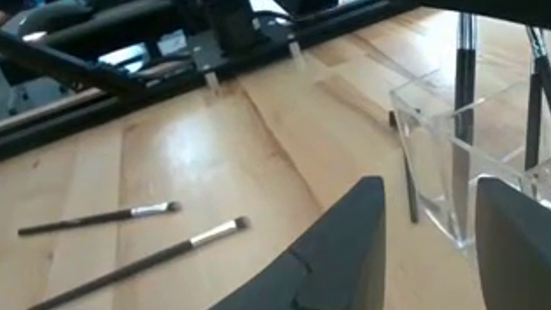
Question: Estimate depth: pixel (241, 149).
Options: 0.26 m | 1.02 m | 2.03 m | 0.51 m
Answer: 0.51 m

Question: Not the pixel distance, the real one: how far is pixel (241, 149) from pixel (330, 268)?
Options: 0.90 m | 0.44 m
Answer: 0.44 m

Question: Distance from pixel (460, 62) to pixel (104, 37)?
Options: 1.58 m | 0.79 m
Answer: 0.79 m

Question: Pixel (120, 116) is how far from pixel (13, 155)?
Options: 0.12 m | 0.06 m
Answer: 0.12 m

